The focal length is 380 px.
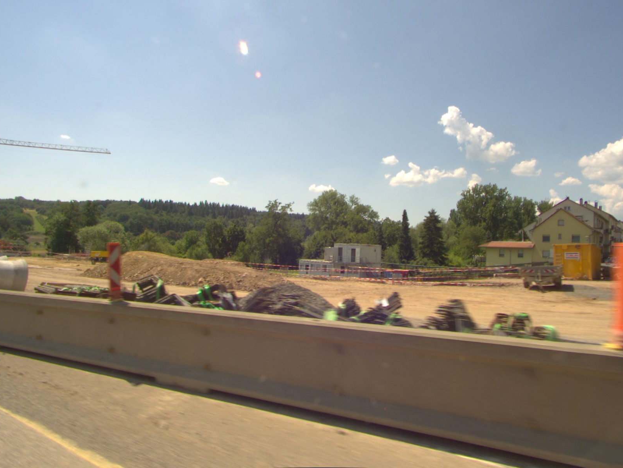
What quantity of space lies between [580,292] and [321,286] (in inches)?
522

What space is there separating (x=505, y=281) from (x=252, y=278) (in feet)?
58.2

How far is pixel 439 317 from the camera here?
1215cm

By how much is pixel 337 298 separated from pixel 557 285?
11.9m

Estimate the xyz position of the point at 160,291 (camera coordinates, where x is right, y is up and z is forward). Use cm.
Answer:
(-327, -120, 832)

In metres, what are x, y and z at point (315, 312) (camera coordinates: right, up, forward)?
(0.12, -2.05, 10.36)

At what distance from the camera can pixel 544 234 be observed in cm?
6907

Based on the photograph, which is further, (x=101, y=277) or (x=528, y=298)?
(x=101, y=277)

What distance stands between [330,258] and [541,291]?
153 feet

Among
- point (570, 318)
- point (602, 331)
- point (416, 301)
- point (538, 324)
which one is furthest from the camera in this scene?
point (416, 301)

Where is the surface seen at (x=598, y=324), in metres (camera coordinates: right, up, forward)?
(8.31, -2.52, 10.87)

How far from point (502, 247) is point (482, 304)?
6473cm

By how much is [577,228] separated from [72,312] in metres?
78.2

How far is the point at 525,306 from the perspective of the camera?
15.0 meters

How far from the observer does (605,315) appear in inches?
500

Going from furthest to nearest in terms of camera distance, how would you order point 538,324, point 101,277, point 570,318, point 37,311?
point 101,277
point 570,318
point 538,324
point 37,311

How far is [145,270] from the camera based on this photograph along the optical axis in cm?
2466

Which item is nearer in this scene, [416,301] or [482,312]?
[482,312]

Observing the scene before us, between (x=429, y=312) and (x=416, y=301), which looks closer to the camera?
(x=429, y=312)

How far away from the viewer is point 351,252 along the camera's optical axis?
57.9 meters

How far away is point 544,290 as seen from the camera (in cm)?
1885

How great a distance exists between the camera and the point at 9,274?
14211 mm

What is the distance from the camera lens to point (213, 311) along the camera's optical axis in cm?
871
